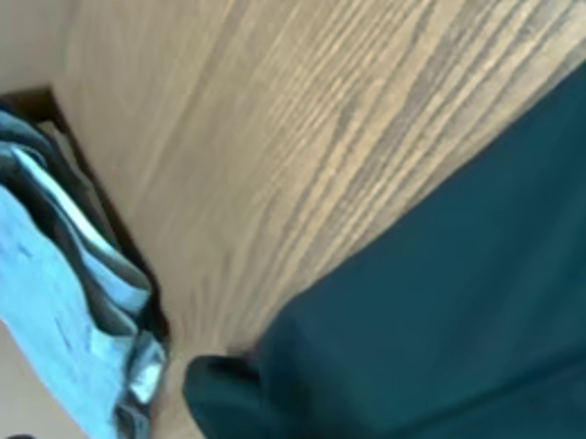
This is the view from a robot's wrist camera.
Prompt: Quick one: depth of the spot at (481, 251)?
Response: 282 millimetres

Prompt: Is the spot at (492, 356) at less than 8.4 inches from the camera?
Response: No

